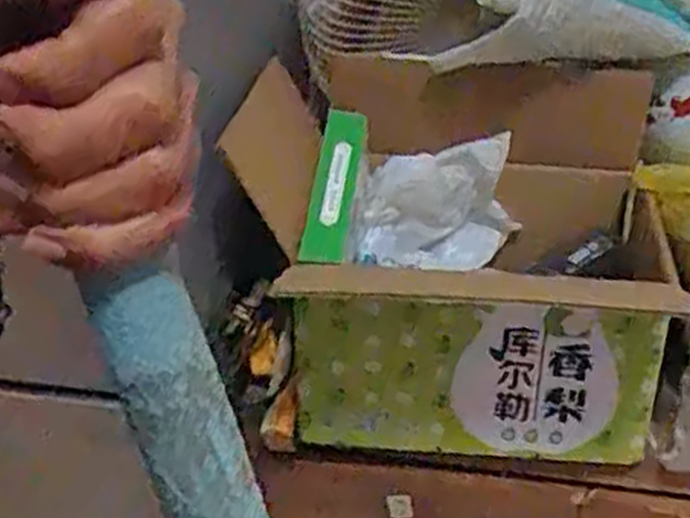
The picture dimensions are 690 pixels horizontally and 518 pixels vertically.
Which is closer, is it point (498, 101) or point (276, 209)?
point (276, 209)

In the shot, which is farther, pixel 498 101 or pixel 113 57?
pixel 498 101

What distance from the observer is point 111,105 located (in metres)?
0.252

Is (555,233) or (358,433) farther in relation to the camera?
(555,233)

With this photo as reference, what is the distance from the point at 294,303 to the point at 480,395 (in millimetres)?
176

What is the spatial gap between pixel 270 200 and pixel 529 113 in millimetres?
261

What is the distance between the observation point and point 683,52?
32.64 inches

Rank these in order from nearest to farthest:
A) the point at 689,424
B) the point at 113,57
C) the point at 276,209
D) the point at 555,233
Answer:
the point at 113,57, the point at 276,209, the point at 689,424, the point at 555,233

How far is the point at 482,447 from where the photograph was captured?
0.818 meters

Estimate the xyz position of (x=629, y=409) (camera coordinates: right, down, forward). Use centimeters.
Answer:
(24.2, 12.8, 77.5)

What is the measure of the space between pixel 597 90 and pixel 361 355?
1.061 feet

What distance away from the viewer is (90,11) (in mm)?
248

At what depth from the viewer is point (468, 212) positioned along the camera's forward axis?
89.8cm

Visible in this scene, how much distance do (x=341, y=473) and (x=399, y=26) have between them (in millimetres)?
411

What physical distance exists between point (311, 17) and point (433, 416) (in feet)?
1.283

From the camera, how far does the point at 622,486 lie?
0.836 meters

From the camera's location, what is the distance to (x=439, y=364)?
0.780m

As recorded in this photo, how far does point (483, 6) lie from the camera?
0.761 m

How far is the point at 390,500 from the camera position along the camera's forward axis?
873mm

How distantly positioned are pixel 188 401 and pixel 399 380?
507 millimetres

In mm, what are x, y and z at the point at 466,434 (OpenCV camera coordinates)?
(107, 154, 813)

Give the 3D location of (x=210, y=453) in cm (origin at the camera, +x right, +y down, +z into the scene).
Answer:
(-4.2, 6.2, 30.6)

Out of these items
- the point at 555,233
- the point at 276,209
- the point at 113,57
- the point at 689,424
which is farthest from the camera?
the point at 555,233
